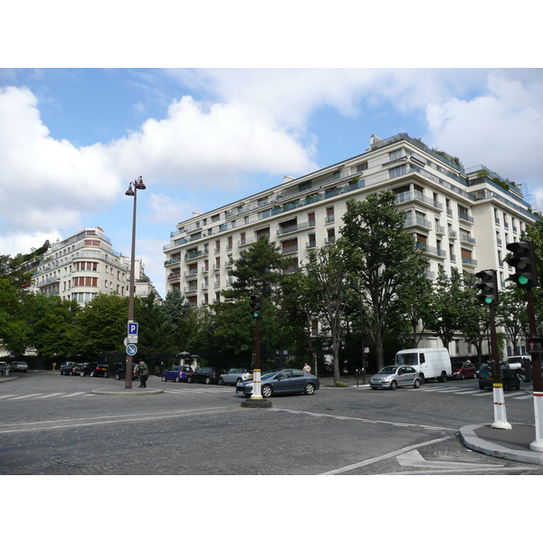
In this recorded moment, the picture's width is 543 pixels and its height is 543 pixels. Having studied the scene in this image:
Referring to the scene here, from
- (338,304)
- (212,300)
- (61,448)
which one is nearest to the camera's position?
(61,448)

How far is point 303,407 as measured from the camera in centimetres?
1608

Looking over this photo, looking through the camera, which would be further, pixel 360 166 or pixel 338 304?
pixel 360 166

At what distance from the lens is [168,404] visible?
58.1ft

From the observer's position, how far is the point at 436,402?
18500 mm

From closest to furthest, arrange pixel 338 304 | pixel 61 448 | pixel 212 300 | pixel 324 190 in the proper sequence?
pixel 61 448 → pixel 338 304 → pixel 324 190 → pixel 212 300

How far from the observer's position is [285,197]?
60250mm

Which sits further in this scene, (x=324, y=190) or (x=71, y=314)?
(x=71, y=314)

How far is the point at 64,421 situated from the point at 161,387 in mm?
17656

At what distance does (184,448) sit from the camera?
8062 millimetres

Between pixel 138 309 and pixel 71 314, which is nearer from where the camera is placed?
pixel 138 309

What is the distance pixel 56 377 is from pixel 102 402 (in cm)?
3003

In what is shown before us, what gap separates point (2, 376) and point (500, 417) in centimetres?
4817

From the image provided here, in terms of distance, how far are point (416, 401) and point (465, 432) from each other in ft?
32.5

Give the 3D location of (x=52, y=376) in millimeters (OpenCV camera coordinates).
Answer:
(-22141, 10681, 46531)

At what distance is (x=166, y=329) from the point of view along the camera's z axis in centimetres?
5044

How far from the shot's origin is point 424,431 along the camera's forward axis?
419 inches

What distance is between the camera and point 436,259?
153ft

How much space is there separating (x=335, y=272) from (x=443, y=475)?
26.2 meters

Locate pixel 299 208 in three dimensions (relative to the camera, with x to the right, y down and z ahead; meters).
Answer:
(3.34, -7.60, 55.53)

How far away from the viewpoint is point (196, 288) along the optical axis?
226ft

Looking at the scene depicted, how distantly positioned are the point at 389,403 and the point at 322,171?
41280 mm

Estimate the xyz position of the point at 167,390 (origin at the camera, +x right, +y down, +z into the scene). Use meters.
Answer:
(-6.05, 6.95, 26.83)
